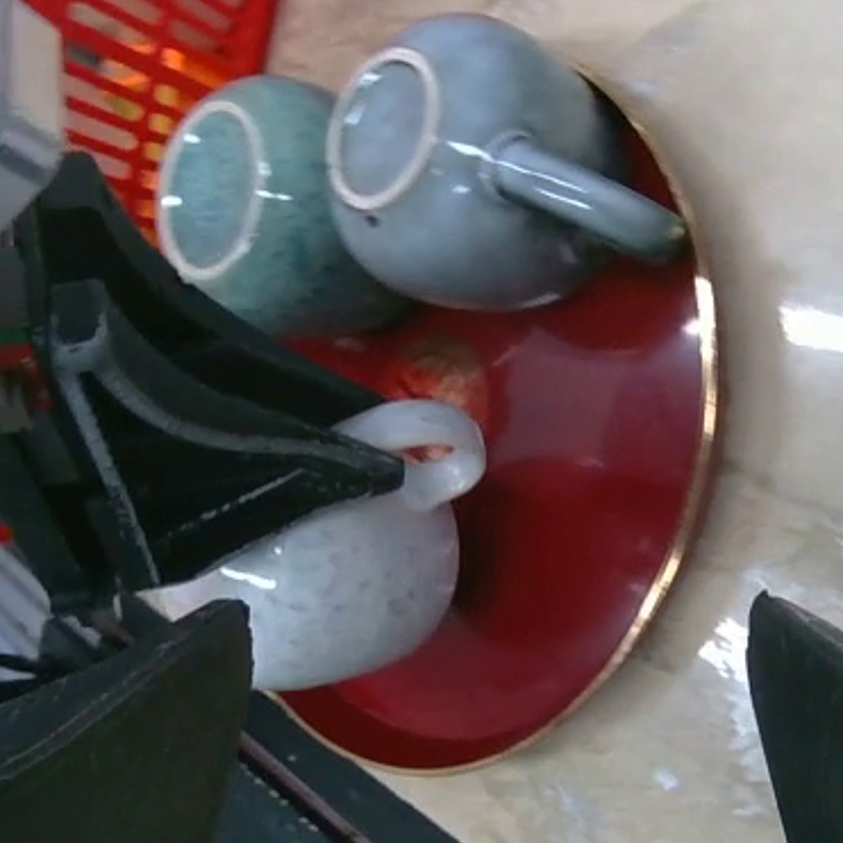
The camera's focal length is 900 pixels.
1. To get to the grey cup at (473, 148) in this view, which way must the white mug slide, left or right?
right
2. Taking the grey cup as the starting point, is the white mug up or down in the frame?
down
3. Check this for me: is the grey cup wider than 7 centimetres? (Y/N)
Y
